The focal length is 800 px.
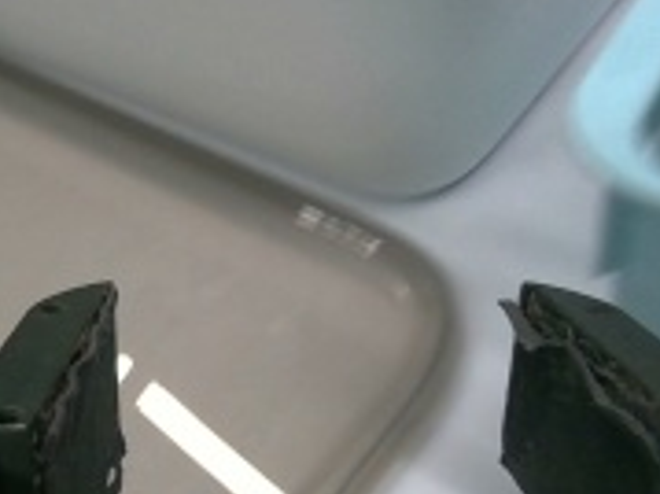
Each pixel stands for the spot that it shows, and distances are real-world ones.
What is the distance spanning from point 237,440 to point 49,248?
3.59 inches

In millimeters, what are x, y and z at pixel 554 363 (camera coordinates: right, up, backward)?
(25, -13, -92)

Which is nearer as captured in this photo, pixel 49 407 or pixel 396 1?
pixel 49 407

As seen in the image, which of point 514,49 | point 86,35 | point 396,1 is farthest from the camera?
point 86,35

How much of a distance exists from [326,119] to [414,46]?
0.036 meters

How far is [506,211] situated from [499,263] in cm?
1.8

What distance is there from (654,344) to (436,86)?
116 millimetres

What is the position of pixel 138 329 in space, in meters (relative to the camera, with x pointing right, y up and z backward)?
(-0.051, -0.022, -0.209)

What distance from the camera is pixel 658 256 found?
122mm

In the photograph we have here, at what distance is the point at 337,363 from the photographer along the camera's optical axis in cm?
19.4

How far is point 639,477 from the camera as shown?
0.077 meters

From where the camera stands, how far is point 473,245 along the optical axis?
0.705ft

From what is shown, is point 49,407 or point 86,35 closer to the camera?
point 49,407

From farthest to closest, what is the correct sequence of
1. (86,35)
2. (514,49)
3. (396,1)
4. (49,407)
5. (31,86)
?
(31,86), (86,35), (514,49), (396,1), (49,407)

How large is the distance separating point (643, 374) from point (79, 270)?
0.177m

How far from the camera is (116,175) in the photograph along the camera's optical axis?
0.250 m

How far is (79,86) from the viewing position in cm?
28.1

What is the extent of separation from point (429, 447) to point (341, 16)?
97 millimetres

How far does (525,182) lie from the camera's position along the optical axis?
0.227 m

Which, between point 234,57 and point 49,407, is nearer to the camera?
point 49,407

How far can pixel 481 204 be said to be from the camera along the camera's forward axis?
224 mm

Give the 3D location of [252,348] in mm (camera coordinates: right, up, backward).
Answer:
(-20, -26, -200)

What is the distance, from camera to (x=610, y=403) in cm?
8.2
